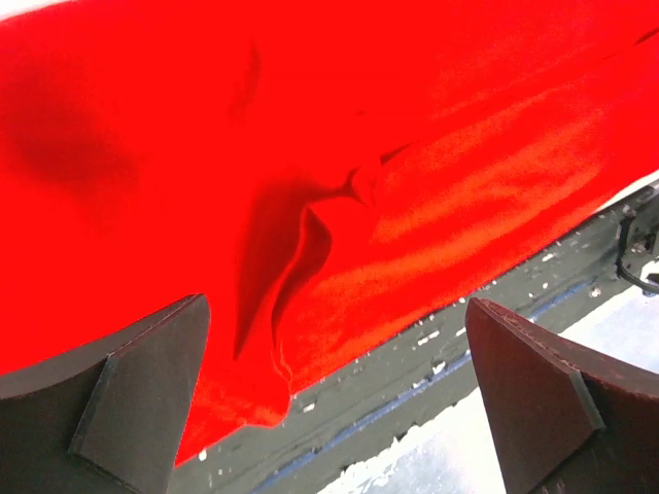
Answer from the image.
How much more depth does pixel (612, 47) have than the raised pucker at (319, 220)?
A) 5.6 cm B) 11.5 cm

A

Say the depth of pixel (264, 126).
A) 38.0 cm B) 19.1 cm C) 9.6 cm D) 4.8 cm

B

I'd like the distance from the camera to pixel (457, 170).
A) 12.7 cm B) 50.6 cm C) 25.3 cm

C

Could you estimate how far pixel (432, 449) is from the camera?
A) 9.5 cm B) 19.0 cm C) 37.8 cm

C

